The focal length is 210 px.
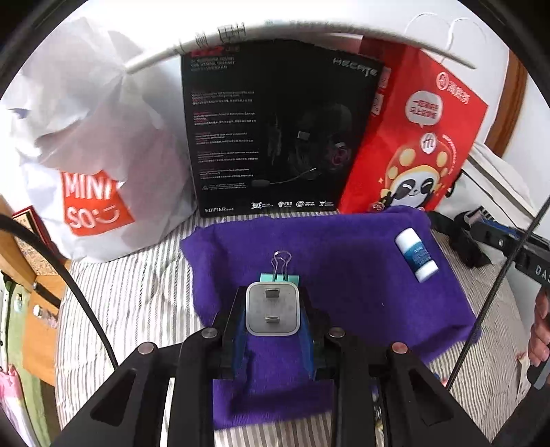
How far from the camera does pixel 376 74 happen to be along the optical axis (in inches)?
6.09

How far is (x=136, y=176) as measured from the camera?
0.494 feet

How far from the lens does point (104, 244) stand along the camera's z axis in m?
0.19

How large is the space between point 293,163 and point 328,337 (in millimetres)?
215

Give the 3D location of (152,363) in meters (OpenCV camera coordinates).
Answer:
(-0.041, 0.043, 0.055)

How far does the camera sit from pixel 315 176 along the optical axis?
26.4cm

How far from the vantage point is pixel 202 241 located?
0.729 ft

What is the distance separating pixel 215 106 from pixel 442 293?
0.38 meters

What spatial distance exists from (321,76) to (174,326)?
0.990 ft

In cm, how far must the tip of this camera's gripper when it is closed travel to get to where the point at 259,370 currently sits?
10.2

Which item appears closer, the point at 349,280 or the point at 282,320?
the point at 282,320

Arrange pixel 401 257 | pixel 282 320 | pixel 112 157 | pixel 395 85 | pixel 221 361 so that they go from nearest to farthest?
pixel 221 361 → pixel 282 320 → pixel 112 157 → pixel 395 85 → pixel 401 257

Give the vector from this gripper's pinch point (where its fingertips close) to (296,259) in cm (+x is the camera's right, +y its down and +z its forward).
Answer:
(3.1, -0.8, 12.5)

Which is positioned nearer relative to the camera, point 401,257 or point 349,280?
point 349,280

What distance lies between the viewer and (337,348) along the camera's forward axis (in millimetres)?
67

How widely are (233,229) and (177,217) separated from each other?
0.292ft

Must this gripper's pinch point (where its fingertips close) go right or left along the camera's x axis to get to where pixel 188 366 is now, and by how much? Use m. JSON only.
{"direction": "left", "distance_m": 0.026}

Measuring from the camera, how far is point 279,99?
178 mm

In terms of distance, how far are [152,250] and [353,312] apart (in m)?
0.26

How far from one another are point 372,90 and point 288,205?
0.636 feet

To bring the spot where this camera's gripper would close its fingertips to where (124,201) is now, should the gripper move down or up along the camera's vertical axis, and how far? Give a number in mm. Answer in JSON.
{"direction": "up", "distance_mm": 67}

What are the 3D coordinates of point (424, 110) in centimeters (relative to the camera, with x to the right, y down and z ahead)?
(19.2, -16.0, 17.5)

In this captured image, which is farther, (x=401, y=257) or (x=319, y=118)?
(x=401, y=257)

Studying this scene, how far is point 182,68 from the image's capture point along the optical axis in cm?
13.2

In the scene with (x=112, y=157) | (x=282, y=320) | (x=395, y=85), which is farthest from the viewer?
(x=395, y=85)

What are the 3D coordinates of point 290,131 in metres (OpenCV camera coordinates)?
(0.021, -0.116, 0.209)

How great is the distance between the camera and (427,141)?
211mm
